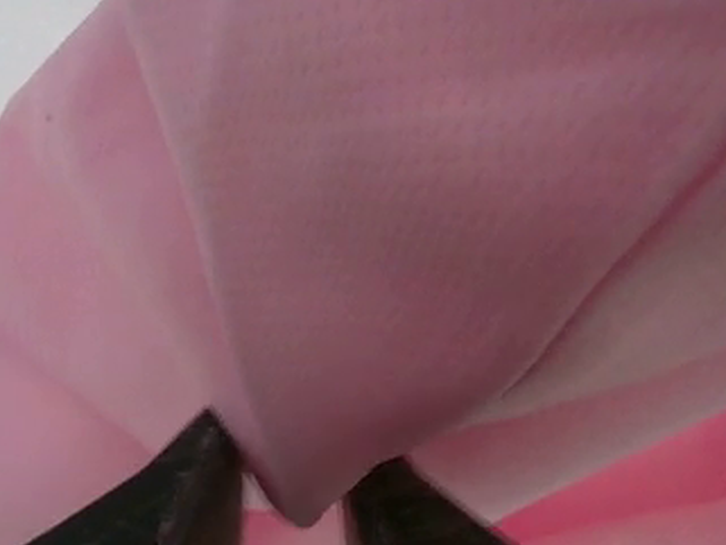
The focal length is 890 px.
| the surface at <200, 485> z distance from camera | 4 inches |
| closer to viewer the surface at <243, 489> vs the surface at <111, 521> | the surface at <111, 521> |
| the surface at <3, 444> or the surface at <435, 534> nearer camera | the surface at <435, 534> |
